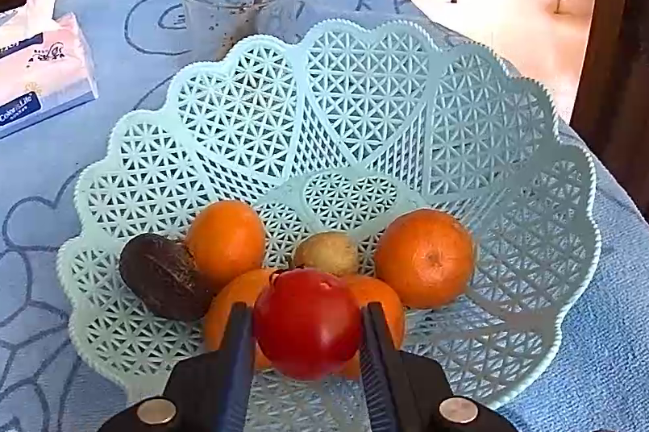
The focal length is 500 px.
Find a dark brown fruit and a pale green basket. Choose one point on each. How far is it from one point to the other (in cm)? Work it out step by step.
Dark brown fruit: pixel (164, 274), depth ≈ 17.8 cm
Pale green basket: pixel (510, 158), depth ≈ 20.6 cm
Gap across the image ≈ 15.1 cm
Depth gap = 20.6 - 17.8 = 2.8 cm
Distance = √(gap across the image² + depth gap²) = √(15.1² + 2.8²) = 15.4 cm
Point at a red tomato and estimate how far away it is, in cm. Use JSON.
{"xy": [305, 324], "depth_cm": 11.0}
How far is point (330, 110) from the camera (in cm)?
26.5
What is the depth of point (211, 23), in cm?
28.9
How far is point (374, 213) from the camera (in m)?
0.23
